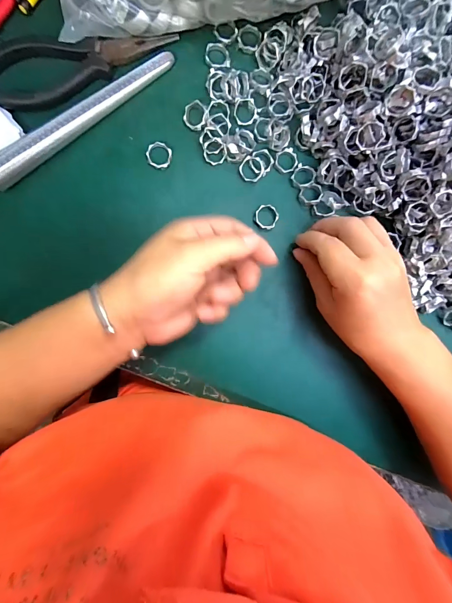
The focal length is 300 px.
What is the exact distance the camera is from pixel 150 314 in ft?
0.617

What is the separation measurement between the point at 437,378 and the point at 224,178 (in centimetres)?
23.5

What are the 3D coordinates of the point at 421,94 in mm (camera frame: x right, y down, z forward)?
(151, -161, 233)

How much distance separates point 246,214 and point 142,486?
22.0cm

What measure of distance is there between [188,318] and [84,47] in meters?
0.234

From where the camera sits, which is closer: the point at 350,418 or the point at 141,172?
the point at 141,172

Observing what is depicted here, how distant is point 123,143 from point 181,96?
0.067 metres

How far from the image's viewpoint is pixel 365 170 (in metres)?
0.260

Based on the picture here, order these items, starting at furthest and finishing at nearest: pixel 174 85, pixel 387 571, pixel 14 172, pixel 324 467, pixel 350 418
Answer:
pixel 350 418 → pixel 174 85 → pixel 14 172 → pixel 324 467 → pixel 387 571

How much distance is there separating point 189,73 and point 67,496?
0.318 m

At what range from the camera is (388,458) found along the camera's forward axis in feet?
0.971

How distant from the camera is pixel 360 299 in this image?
21.4 centimetres

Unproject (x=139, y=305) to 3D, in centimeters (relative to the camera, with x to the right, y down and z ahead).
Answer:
(-5.3, 0.2, 18.1)

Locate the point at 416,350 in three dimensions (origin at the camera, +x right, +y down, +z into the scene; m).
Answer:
(0.142, 0.036, 0.228)

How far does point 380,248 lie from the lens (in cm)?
22.2

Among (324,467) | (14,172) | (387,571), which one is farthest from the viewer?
(14,172)

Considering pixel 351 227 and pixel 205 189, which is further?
pixel 205 189

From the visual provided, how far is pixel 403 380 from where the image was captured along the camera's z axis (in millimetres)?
231

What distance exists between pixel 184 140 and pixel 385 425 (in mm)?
326

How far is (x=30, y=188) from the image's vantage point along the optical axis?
0.246 m

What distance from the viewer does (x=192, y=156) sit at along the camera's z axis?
26.3cm

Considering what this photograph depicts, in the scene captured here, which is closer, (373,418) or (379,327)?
(379,327)

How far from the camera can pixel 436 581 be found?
158 millimetres
